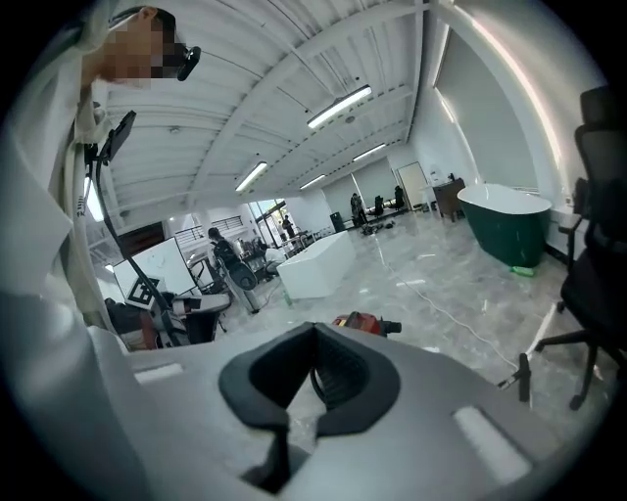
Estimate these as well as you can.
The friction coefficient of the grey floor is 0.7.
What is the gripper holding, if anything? Nothing, it's empty.
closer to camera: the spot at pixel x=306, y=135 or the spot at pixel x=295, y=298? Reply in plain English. The spot at pixel x=295, y=298 is nearer the lens.
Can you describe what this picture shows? A fisheye view past black gripper jaws shows a bright, spacious room with a grey floor, bathtubs, chairs, equipment and several people.
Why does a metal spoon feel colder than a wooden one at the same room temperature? Metal conducts heat away from your hand faster than wood does.
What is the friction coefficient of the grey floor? The grey floor's friction coefficient is 0.7.
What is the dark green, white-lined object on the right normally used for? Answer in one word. Bathing
